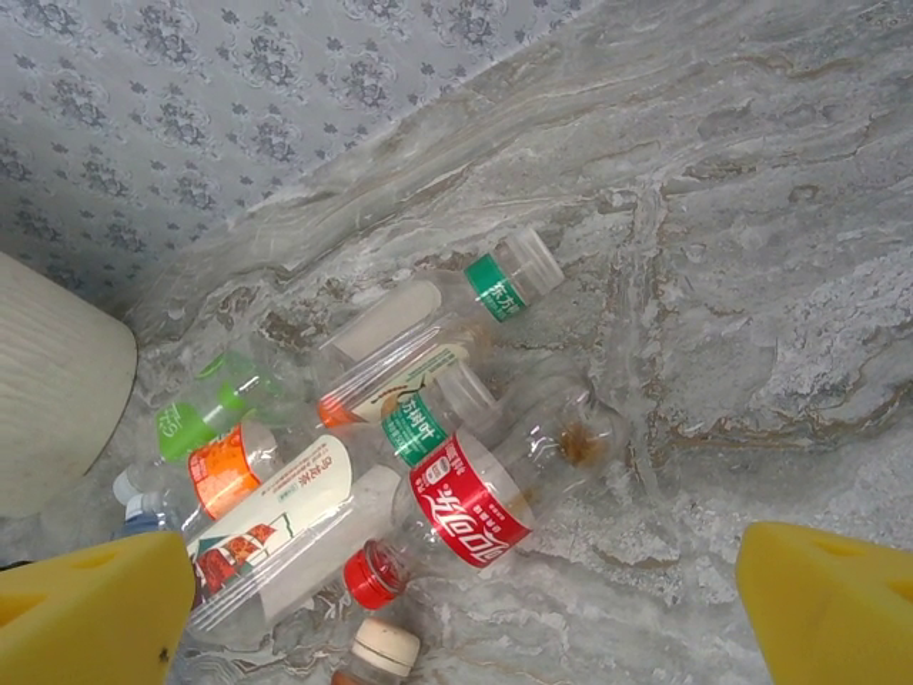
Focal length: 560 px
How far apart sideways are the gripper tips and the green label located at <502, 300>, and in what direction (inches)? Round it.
right by 1in
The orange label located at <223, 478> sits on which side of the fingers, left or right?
left
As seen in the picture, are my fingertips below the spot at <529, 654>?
no
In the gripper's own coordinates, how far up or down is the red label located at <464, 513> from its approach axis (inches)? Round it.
down by 4in
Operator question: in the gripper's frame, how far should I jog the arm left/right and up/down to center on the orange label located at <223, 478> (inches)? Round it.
left by 6in and down by 6in
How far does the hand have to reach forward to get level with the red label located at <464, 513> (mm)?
126mm
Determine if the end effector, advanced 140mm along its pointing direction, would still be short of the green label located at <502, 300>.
yes
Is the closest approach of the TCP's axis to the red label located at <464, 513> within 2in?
no
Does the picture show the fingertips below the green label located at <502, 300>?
yes
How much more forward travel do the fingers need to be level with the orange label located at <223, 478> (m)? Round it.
0.21m
